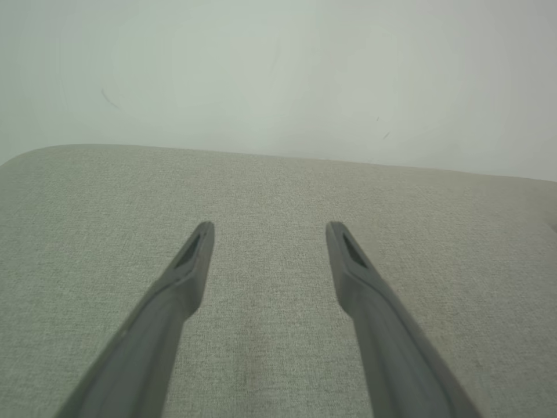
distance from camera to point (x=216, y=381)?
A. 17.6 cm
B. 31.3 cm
A
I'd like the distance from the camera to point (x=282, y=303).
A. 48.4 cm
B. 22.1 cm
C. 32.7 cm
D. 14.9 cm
B
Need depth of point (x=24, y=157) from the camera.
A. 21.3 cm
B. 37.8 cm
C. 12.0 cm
B
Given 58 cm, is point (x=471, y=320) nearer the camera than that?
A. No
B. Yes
B
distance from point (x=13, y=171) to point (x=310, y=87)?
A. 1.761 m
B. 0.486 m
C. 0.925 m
B
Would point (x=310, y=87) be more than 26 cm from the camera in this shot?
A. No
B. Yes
B
